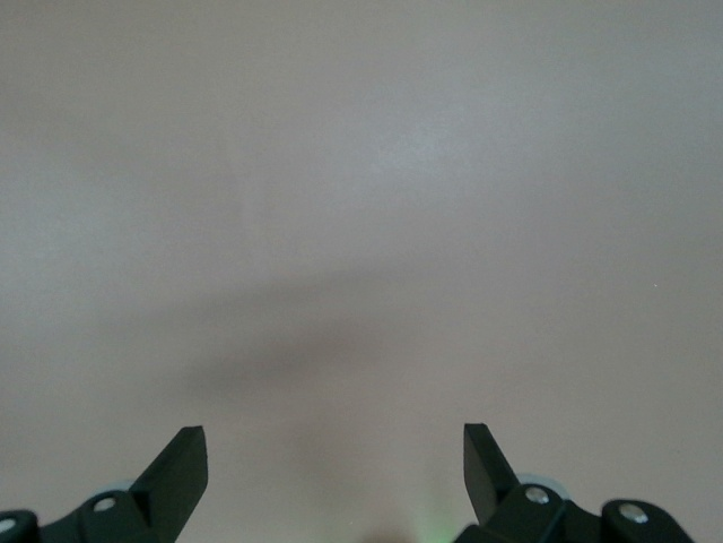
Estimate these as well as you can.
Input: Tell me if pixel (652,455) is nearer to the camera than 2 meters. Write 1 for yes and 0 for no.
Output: 1
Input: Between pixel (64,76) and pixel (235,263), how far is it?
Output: ~34.4 centimeters
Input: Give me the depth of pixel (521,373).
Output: ~66.4 centimeters
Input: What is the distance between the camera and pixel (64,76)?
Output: ~59.8 centimeters
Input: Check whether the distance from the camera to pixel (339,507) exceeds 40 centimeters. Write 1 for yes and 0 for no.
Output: 1
